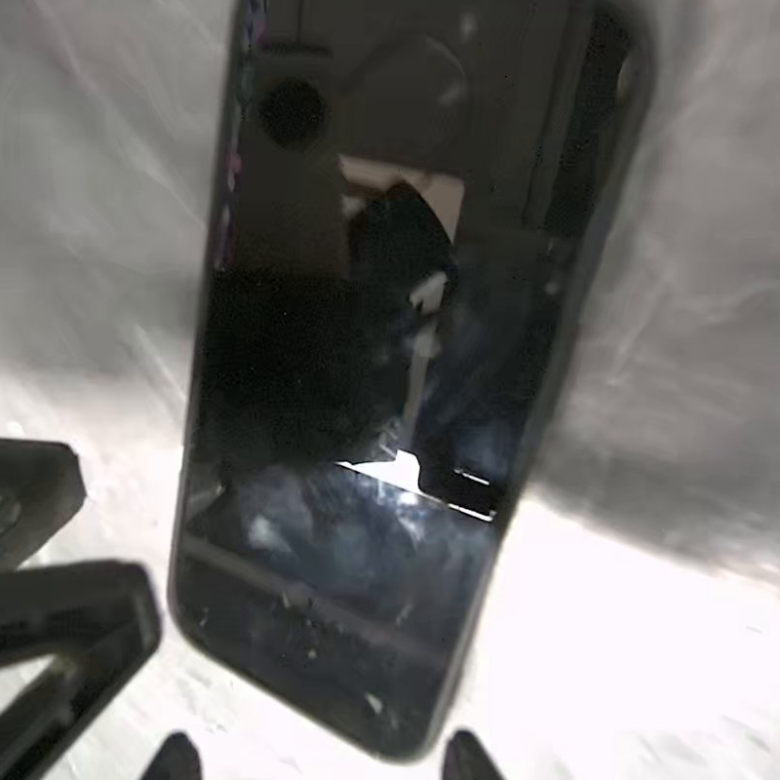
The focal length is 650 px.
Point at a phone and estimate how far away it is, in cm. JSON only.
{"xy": [437, 87], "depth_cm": 11.4}
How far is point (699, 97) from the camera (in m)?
0.104
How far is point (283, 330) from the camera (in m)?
0.137
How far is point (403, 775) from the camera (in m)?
0.162
